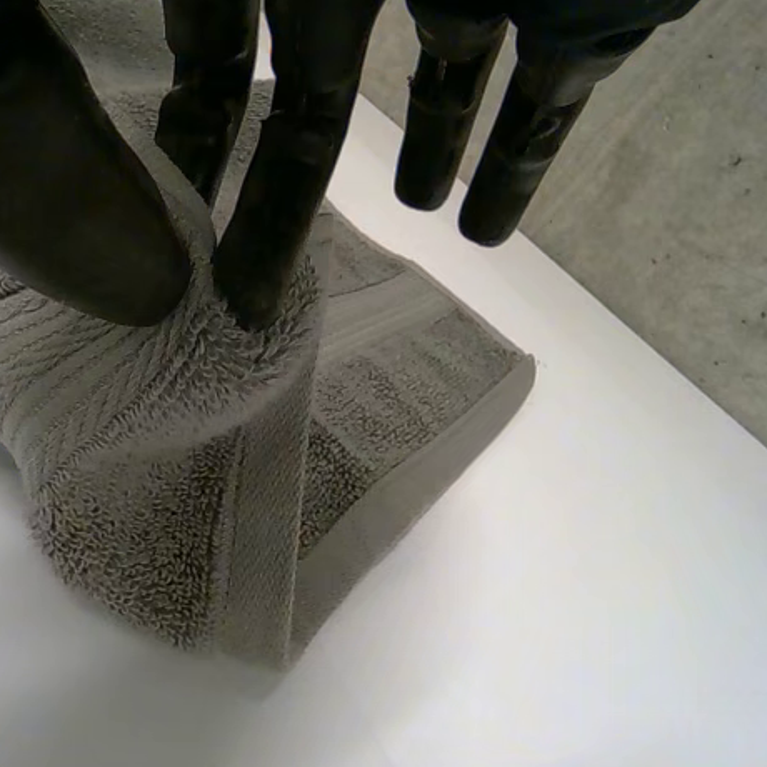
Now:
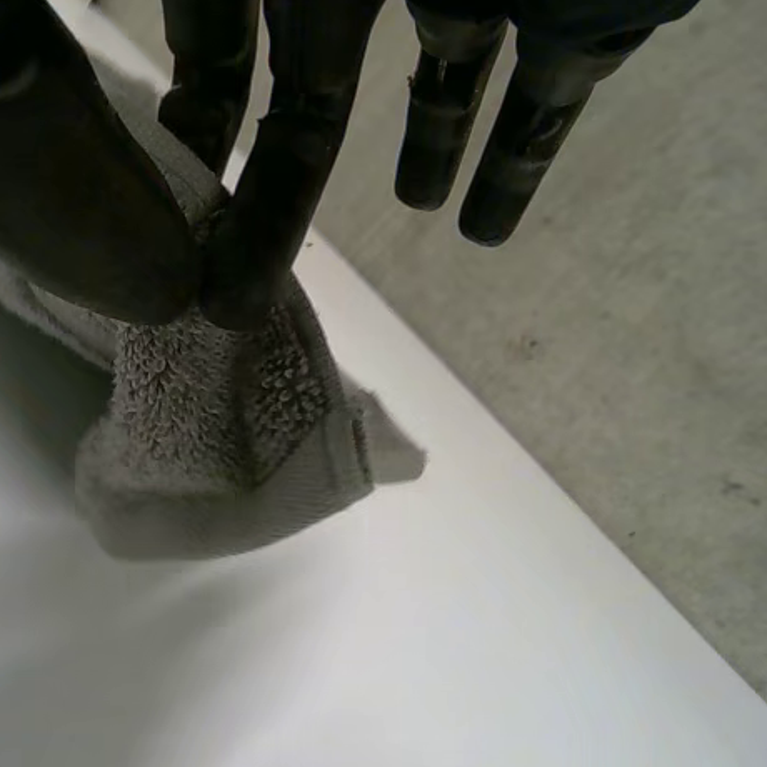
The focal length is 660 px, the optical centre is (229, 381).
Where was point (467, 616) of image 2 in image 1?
[712, 645]
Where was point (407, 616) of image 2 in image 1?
[635, 640]
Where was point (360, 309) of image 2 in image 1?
[549, 289]
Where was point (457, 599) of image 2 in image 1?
[697, 624]
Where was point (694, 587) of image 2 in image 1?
out of view
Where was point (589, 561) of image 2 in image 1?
out of view
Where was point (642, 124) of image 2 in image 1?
out of view
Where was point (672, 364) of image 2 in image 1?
out of view
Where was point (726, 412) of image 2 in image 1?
out of view
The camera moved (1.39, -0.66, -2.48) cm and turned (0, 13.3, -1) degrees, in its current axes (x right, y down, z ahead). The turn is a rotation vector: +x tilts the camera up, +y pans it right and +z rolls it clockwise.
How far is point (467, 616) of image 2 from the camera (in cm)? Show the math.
In image 1: (712, 645)
Lens distortion: too large to triangulate
Estimated depth ≈ 40.1 cm
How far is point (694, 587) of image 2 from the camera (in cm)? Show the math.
In image 1: out of view, so can't triangulate
Estimated depth ≈ 57.4 cm
